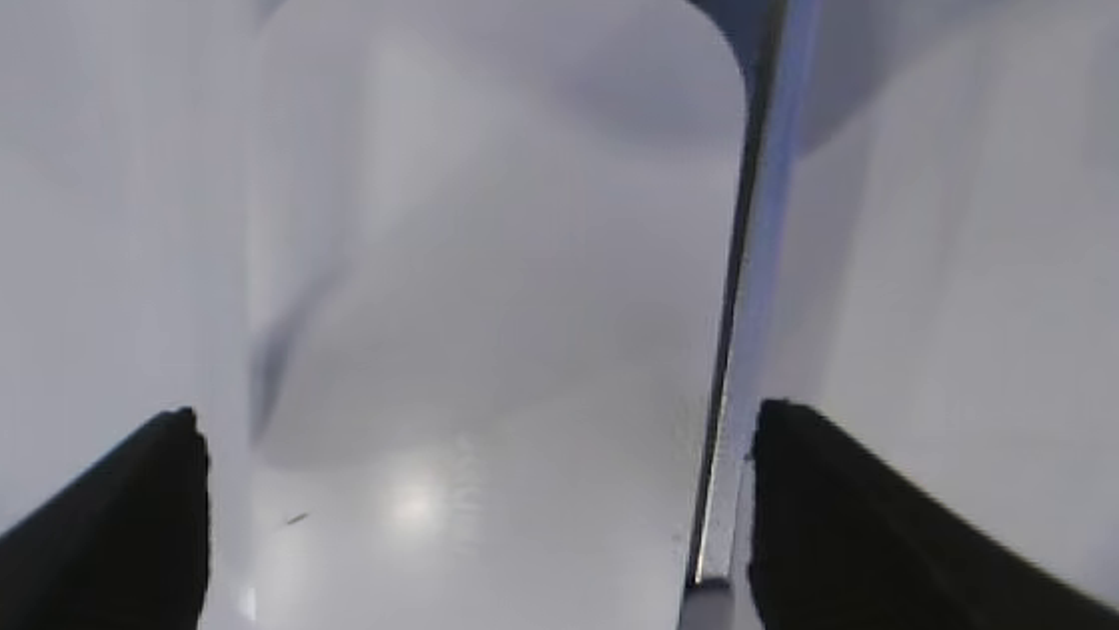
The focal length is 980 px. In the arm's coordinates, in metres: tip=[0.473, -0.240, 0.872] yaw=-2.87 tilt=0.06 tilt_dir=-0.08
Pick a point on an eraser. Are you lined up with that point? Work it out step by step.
Eraser: at (490, 361)
Where the gripper would land: (478, 420)
Error right in the image ~ 0.001 m
Error up in the image ~ 0.009 m
Image right, in the arm's axes = (cos(yaw), sin(yaw)) = (cos(-2.87), sin(-2.87)) = (-0.963, -0.268)
Image up, in the arm's axes = (-sin(yaw), cos(yaw)) = (0.268, -0.963)
Move = error right * image right + error up * image up = 0.001 * (-0.963, -0.268) + 0.009 * (0.268, -0.963) = (0.001, -0.009) m
Target = tip + move = (0.473, -0.240) + (0.001, -0.009) = (0.474, -0.249) m
Distance to move = sqrt(0.001**2 + (-0.009)**2) = 0.009 m
Lined up (within 0.02 m)? 0.009 < 0.02, so yes
